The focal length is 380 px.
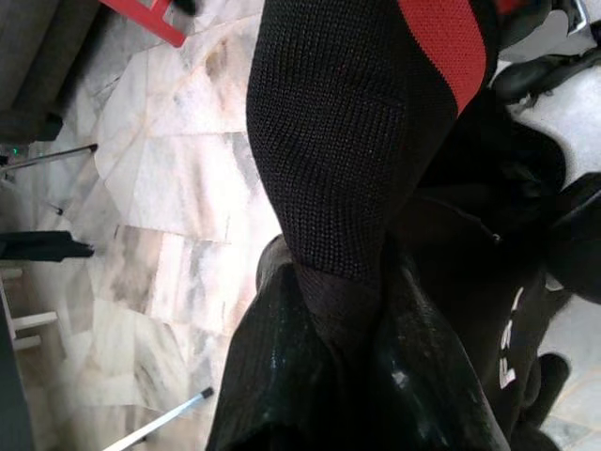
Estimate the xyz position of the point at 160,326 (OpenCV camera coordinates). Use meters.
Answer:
(-0.478, 0.337, 1.262)

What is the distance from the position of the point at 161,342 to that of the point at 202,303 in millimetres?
256

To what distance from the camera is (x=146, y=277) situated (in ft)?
4.260

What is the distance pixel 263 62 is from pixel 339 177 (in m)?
0.026

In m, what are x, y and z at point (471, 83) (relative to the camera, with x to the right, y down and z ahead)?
(0.041, -0.035, 0.092)

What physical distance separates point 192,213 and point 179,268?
182 millimetres

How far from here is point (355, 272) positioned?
6.0cm

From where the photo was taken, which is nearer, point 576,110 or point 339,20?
point 339,20

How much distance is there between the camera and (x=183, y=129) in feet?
3.890

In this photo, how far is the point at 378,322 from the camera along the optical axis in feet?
0.199

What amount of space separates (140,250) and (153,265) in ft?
0.291

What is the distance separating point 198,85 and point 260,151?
1196 mm

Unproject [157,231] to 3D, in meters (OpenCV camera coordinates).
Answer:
(-0.487, 0.022, 1.261)

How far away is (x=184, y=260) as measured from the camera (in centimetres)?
118.5

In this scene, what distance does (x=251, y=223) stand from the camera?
102.7cm

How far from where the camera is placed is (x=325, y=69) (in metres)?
0.064

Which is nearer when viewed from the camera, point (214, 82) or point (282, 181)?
point (282, 181)

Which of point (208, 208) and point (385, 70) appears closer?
point (385, 70)

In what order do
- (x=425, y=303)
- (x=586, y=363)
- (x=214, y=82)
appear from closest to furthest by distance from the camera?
1. (x=425, y=303)
2. (x=586, y=363)
3. (x=214, y=82)

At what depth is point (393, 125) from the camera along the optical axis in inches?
2.53

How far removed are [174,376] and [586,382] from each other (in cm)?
109.4

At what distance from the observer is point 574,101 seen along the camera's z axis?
630 mm

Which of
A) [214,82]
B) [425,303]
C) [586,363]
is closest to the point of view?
[425,303]
